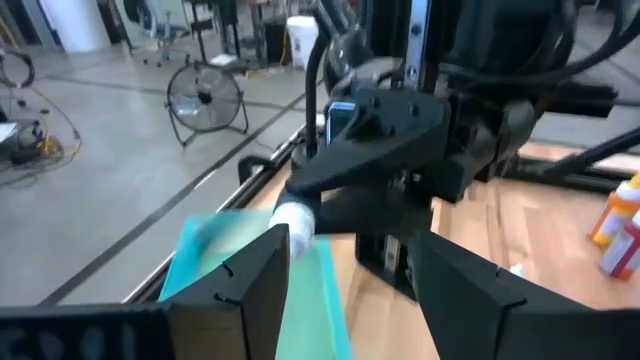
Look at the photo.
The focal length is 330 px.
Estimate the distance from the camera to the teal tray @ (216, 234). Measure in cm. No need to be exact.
46 centimetres.
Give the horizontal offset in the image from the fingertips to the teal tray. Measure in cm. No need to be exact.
Left by 16 centimetres.
